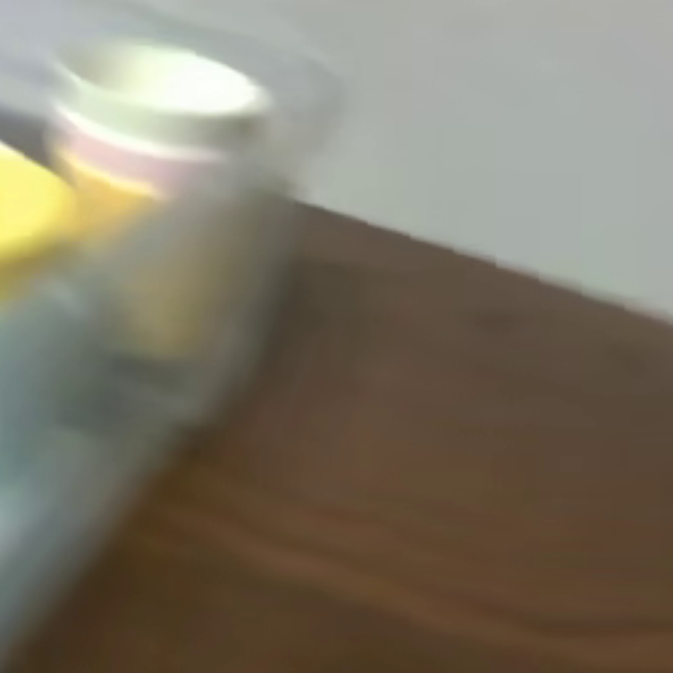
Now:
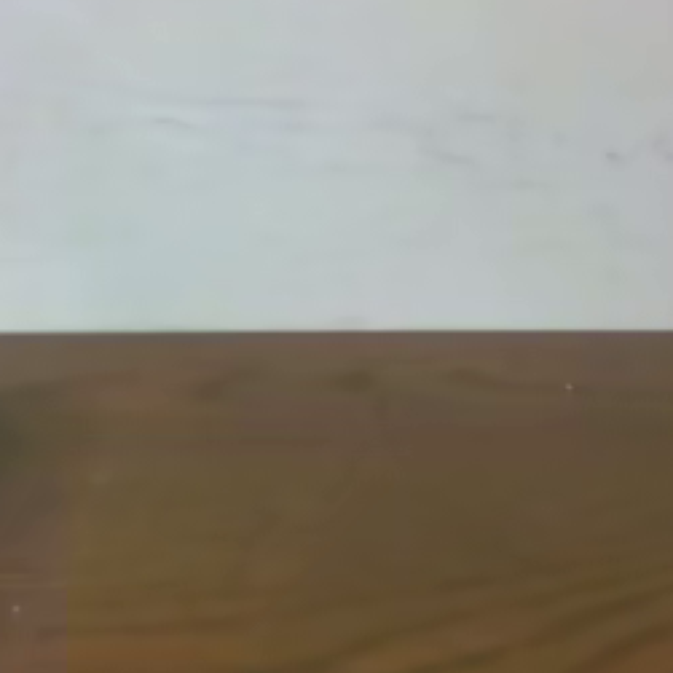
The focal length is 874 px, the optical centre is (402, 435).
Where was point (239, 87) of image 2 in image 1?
[632, 36]
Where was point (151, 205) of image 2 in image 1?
[497, 128]
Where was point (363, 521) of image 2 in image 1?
[631, 510]
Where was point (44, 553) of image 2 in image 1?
[329, 433]
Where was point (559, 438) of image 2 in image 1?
out of view
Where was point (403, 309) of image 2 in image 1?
out of view
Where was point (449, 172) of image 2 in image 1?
out of view
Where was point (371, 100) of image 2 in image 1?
out of view
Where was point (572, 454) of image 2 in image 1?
out of view
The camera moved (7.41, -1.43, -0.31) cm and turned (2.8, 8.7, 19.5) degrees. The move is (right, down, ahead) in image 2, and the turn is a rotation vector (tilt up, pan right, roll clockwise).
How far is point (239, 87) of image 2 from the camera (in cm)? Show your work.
Match in image 1: (632, 36)
Lens distortion: small
With the camera's turn undone = (632, 36) rotated by (-2.8, -8.7, -19.5) degrees = (361, 62)
Disparity in x = 361 − 239 = 122 px
Pixels from centre = 361 − 402 = -41 px
Depth = (focal length × move right − pixels from centre × move ahead) / disparity = (874 × 7.41 − (-41) × (-0.31)) / 122 = (6476.34 − 12.71) / 122 = 6463.63 / 122 = 53.0 cm
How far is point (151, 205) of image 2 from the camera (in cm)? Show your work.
Match in image 1: (497, 128)
Lens distortion: small
With the camera's turn undone = (497, 128) rotated by (-2.8, -8.7, -19.5) degrees = (267, 182)
Disparity in x = 267 − 151 = 116 px
Pixels from centre = 267 − 402 = -135 px
Depth = (focal length × move right − pixels from centre × move ahead) / disparity = (874 × 7.41 − (-135) × (-0.31)) / 116 = (6476.34 − 41.85) / 116 = 6434.49 / 116 = 55.5 cm
